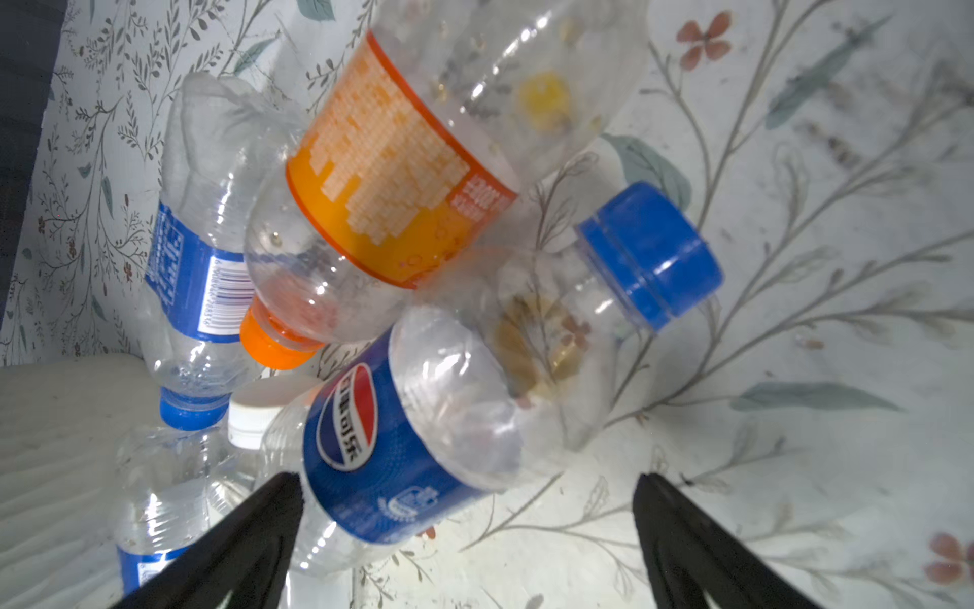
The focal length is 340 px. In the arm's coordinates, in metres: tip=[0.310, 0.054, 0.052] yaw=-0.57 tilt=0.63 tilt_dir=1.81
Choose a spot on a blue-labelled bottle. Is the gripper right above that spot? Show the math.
Blue-labelled bottle: at (401, 449)
Going straight down, the gripper lands at: (465, 491)
Error right in the image ≈ -0.008 m
Error up in the image ≈ 0.016 m
Image right, in the arm's axes = (cos(yaw), sin(yaw)) = (cos(-0.57), sin(-0.57)) = (0.842, -0.540)
Image up, in the arm's axes = (-sin(yaw), cos(yaw)) = (0.540, 0.842)
Move = error right × image right + error up × image up = -0.008 × (0.842, -0.540) + 0.016 × (0.540, 0.842) = (0.002, 0.018) m
New position = tip + move = (0.310, 0.054) + (0.002, 0.018) = (0.312, 0.072) m
Distance to move = √(0.002² + 0.018²) = 0.018 m
Lined up (within 0.02 m)? 0.018 < 0.02, so yes
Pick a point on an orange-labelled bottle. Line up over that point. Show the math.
Orange-labelled bottle: at (390, 158)
Going straight down, the gripper lands at: (465, 491)
Error right in the image ≈ -0.009 m
Error up in the image ≈ 0.080 m
Image right, in the arm's axes = (cos(yaw), sin(yaw)) = (cos(-0.57), sin(-0.57)) = (0.842, -0.540)
Image up, in the arm's axes = (-sin(yaw), cos(yaw)) = (0.540, 0.842)
Move = error right × image right + error up × image up = -0.009 × (0.842, -0.540) + 0.080 × (0.540, 0.842) = (0.036, 0.072) m
New position = tip + move = (0.310, 0.054) + (0.036, 0.072) = (0.346, 0.126) m
Distance to move = √(0.036² + 0.072²) = 0.080 m
Lined up already (within 0.02 m)? 0.080 ≥ 0.02, so no
